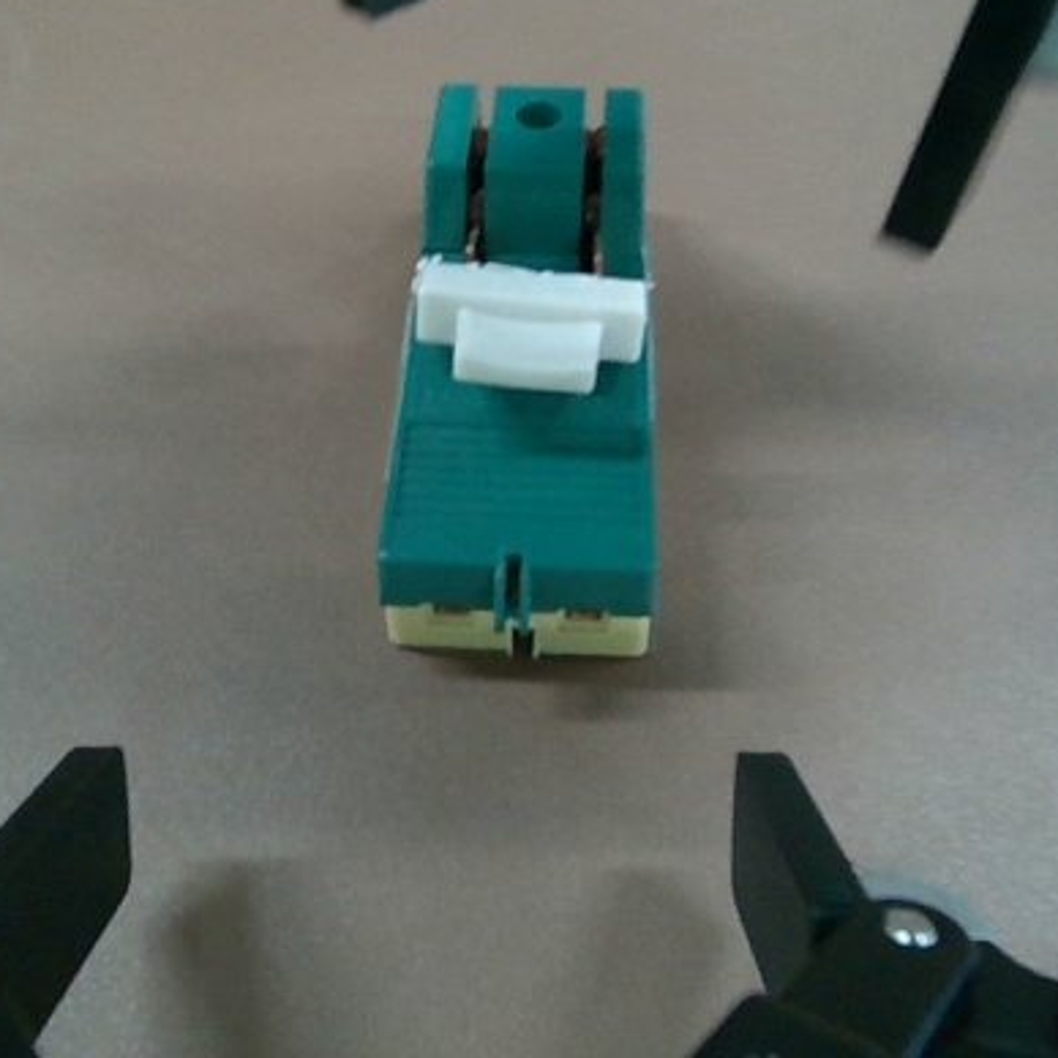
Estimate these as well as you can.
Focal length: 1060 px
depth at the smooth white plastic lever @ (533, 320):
17.2 cm
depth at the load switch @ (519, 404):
17.9 cm
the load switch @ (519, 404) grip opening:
4.3 cm
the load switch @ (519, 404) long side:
10.8 cm
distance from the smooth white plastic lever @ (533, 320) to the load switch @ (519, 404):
1.5 cm
